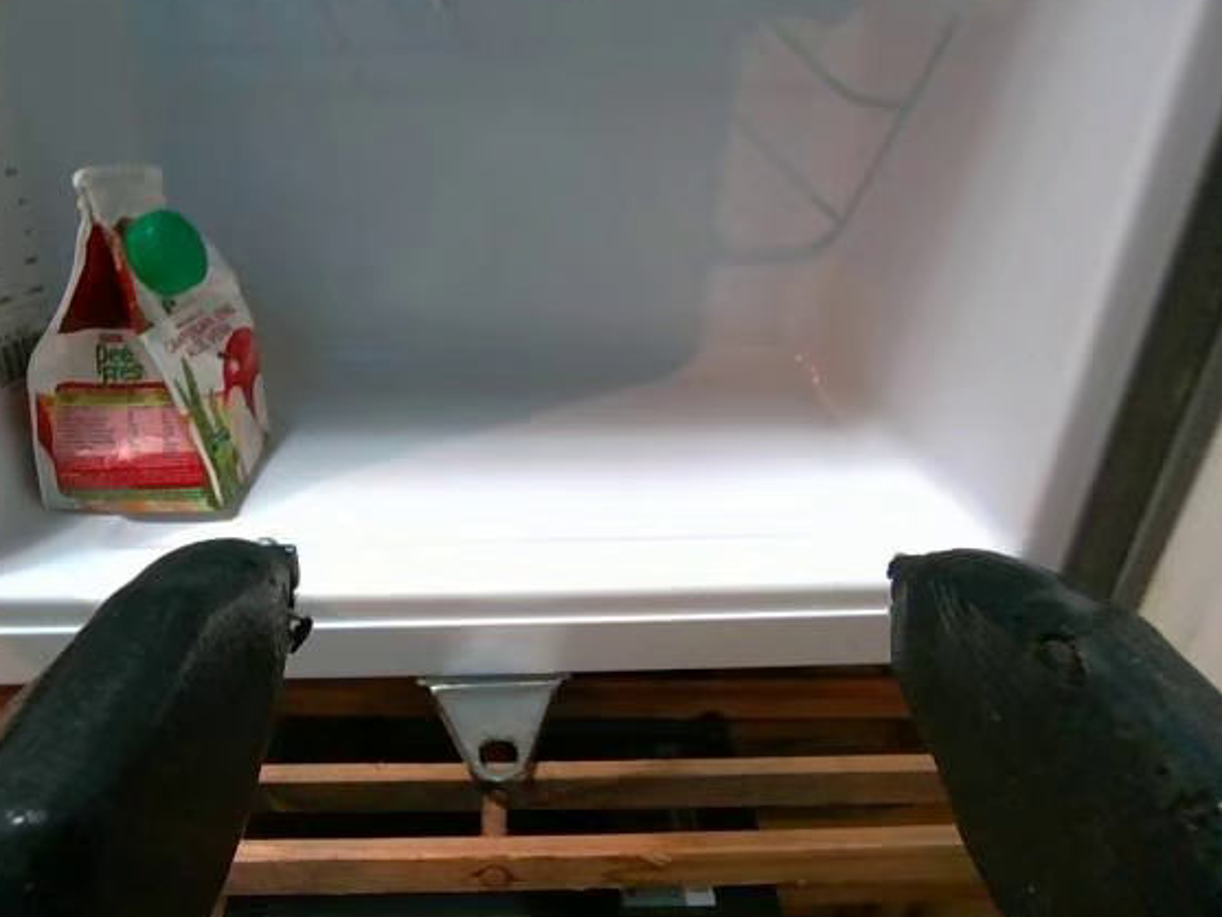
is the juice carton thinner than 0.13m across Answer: yes
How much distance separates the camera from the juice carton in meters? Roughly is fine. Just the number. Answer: 0.31
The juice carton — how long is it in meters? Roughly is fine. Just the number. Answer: 0.12
